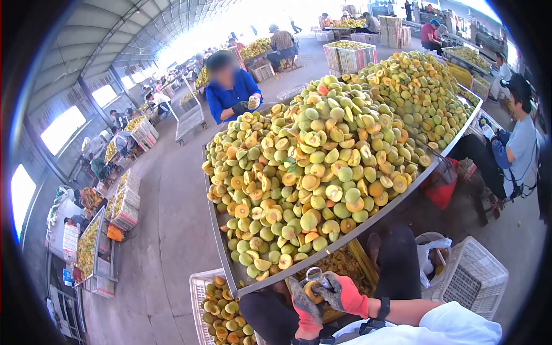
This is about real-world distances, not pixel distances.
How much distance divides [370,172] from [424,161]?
34.2 cm

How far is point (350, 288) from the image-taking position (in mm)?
316

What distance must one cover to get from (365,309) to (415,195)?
0.88 m

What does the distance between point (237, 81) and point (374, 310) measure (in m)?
1.55

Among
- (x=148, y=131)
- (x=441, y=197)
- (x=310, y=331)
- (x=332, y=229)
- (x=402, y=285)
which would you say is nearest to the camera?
(x=310, y=331)

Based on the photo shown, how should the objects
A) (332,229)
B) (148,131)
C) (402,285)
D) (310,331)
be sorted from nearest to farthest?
(310,331)
(402,285)
(332,229)
(148,131)

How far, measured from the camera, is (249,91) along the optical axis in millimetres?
1289

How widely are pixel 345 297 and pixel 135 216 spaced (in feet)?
7.83

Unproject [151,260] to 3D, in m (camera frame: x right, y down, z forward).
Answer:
(-1.250, 0.775, 1.221)

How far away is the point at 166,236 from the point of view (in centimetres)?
136.0

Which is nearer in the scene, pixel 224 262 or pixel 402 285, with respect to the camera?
pixel 402 285

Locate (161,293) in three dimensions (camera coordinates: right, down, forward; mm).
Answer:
(-1002, 947, 981)

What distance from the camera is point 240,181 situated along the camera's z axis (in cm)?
78.9

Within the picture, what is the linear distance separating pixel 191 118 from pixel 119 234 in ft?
6.88

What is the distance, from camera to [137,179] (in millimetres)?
2161

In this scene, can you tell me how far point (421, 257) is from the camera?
488mm

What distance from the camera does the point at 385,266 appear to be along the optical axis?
0.43 meters

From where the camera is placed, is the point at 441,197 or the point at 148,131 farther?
the point at 148,131

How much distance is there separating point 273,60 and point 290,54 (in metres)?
0.36

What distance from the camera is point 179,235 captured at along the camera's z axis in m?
1.36

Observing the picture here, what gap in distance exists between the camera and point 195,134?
236.9 cm

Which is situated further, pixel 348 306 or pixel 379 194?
pixel 379 194

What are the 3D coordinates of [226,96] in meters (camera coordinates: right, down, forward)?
(-0.444, -0.672, 1.257)
